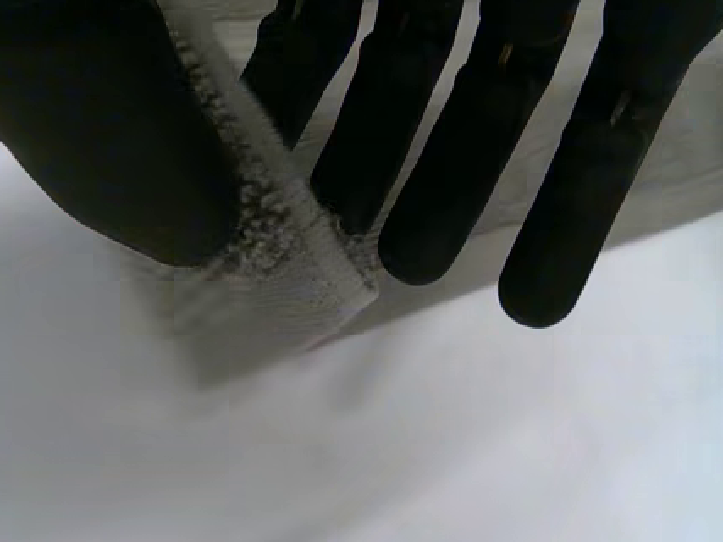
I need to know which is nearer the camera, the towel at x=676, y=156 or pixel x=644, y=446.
pixel x=644, y=446
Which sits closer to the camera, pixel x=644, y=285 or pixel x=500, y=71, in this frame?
pixel x=500, y=71
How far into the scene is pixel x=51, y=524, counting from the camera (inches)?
~7.4 inches
